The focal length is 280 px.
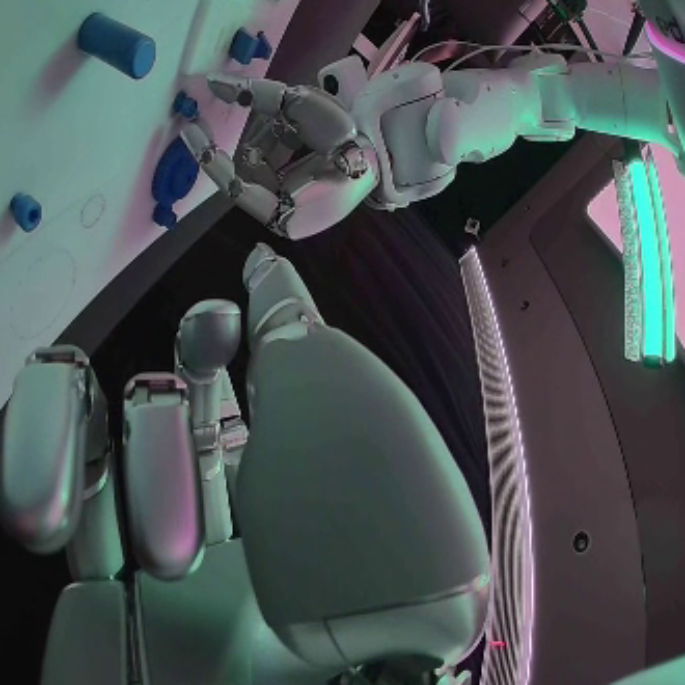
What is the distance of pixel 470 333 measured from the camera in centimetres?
248.9

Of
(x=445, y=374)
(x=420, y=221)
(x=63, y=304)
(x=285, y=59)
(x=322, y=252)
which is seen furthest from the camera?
(x=420, y=221)

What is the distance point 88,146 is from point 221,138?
206 millimetres

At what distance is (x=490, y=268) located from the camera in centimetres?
292.3

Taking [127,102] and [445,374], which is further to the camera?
[445,374]

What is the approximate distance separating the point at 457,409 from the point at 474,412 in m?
0.310

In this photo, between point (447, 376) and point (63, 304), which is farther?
point (447, 376)

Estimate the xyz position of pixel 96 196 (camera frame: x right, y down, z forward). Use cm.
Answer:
(-16.8, -9.1, 13.8)

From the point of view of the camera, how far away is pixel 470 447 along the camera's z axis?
1628 mm

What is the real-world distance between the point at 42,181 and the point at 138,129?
81 millimetres

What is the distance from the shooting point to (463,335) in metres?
2.300

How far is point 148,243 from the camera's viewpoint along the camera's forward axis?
9.98 inches

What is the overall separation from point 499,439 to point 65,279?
2.300 m

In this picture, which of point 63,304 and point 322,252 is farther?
point 322,252

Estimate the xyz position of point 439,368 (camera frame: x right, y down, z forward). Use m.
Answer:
(0.575, 0.115, 1.637)

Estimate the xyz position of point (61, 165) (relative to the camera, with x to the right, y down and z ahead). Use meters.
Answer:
(-0.152, -0.089, 0.094)

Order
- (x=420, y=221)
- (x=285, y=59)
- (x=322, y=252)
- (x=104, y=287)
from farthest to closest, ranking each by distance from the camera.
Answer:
1. (x=420, y=221)
2. (x=322, y=252)
3. (x=285, y=59)
4. (x=104, y=287)

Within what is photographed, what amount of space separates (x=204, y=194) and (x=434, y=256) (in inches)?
96.49

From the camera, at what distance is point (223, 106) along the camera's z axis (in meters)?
0.244

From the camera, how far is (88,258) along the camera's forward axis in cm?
16.1

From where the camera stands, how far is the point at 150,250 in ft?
0.915

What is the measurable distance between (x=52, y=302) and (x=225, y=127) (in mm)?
246

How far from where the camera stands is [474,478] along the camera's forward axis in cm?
154.2
